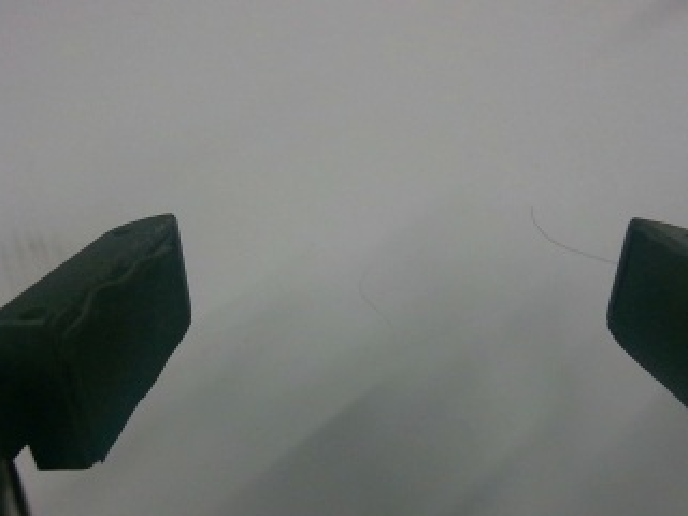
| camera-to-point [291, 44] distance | 24 cm. |
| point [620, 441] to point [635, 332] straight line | 4 cm. |
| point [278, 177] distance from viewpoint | 18 cm. |
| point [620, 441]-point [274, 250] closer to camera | Point [620, 441]. |
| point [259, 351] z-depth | 14 cm. |
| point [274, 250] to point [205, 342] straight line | 4 cm. |
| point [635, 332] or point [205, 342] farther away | Point [205, 342]. |
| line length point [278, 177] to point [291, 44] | 10 cm. |
